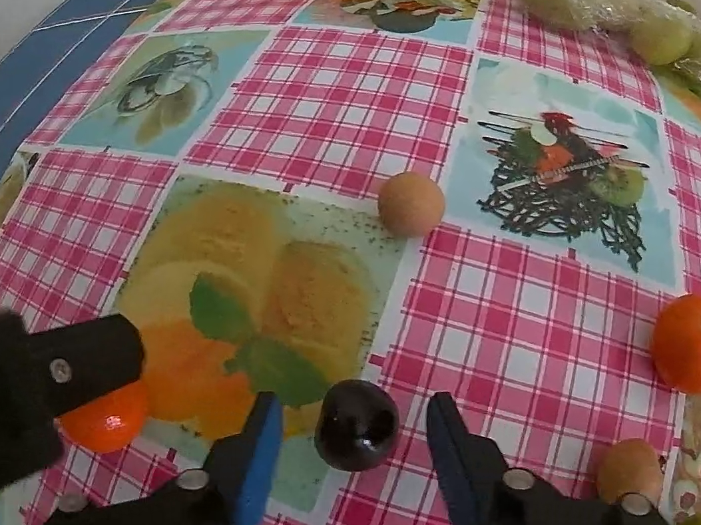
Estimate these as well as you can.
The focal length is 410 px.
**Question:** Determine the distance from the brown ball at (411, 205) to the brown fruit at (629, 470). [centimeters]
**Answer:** 12.1 centimeters

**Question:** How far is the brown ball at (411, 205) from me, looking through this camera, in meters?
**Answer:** 0.145 meters

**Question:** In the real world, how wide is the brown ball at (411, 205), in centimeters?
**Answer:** 2.6 centimeters

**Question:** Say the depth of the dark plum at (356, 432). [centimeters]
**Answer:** 11.3 centimeters

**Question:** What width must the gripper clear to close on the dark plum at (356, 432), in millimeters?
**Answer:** 24 millimeters

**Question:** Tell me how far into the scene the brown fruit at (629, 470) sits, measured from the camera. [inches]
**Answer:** 4.0 inches

